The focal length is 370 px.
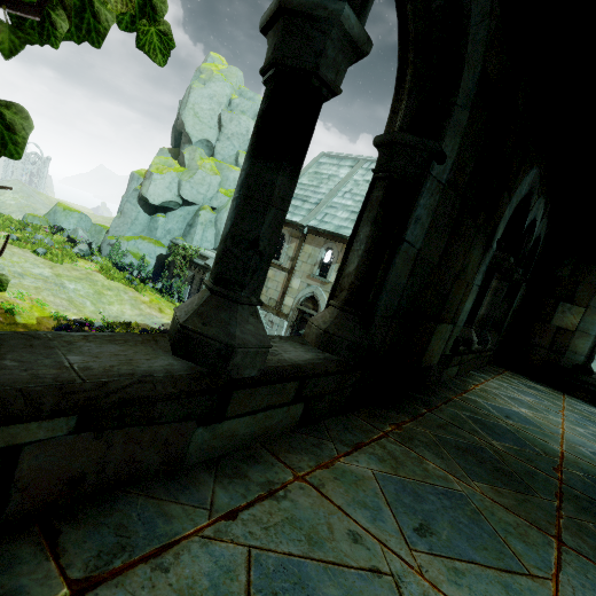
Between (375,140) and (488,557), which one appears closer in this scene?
(488,557)

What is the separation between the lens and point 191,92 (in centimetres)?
3166

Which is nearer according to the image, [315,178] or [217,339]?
[217,339]

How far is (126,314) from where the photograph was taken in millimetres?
19194

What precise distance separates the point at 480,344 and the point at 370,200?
4.16m

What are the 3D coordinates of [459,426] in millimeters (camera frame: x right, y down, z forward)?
(1180, 954, 2756)

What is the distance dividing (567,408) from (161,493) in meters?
5.70

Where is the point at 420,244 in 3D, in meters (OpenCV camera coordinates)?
(0.71, -0.31, 2.21)

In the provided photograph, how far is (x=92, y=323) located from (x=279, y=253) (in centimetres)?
1516

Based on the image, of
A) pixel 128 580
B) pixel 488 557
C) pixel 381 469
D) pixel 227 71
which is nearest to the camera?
pixel 128 580

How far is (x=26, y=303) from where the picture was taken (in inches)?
582

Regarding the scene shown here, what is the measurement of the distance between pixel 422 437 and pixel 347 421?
528 mm

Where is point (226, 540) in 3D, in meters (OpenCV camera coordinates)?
(-0.21, 0.70, 1.03)

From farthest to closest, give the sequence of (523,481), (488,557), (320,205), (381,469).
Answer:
(320,205)
(523,481)
(381,469)
(488,557)

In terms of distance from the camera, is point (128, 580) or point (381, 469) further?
point (381, 469)

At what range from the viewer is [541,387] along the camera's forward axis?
6.11 meters

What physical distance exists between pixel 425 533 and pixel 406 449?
674 mm

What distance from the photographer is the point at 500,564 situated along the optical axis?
4.49ft

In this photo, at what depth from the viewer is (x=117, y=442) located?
3.31 ft

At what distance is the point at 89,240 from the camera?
92.8 ft

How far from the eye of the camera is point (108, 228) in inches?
1222

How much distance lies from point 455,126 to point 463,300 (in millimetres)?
1929

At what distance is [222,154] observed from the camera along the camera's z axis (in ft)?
104
